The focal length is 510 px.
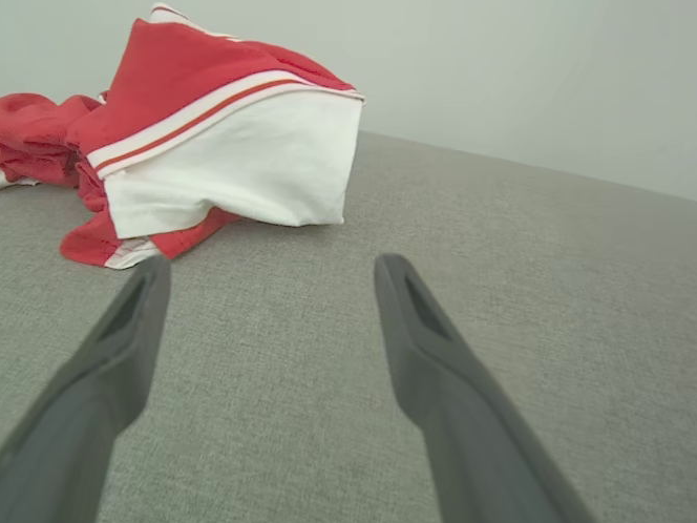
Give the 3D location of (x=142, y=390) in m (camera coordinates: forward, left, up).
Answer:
(0.083, 0.035, -0.022)

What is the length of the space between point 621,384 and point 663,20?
1.662ft

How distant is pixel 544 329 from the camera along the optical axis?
0.943ft

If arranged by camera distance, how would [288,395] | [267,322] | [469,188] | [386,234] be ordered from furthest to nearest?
1. [469,188]
2. [386,234]
3. [267,322]
4. [288,395]

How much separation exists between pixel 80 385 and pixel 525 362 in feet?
0.774

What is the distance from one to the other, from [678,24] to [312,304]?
0.569 m

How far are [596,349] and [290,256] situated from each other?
0.559 ft

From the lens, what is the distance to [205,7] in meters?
0.637

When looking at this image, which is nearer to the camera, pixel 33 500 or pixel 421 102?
pixel 33 500

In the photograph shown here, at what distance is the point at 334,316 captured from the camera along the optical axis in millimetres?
269

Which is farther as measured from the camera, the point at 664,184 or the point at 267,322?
the point at 664,184

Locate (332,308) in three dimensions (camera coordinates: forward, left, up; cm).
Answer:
(27.3, 0.9, -2.5)

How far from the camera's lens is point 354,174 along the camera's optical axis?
404 millimetres

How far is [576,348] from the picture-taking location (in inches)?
11.03

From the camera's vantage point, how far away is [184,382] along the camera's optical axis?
0.224 meters

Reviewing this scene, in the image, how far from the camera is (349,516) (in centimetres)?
19.6

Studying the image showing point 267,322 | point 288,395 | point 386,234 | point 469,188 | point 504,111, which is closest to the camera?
point 288,395

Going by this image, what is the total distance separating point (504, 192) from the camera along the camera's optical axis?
42.1 cm

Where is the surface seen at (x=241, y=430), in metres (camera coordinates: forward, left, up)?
(0.212, 0.045, -0.073)

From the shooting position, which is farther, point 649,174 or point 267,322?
point 649,174

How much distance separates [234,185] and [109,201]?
0.071m

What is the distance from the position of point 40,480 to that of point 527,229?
1.169ft

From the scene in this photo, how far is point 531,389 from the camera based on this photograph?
25.5cm
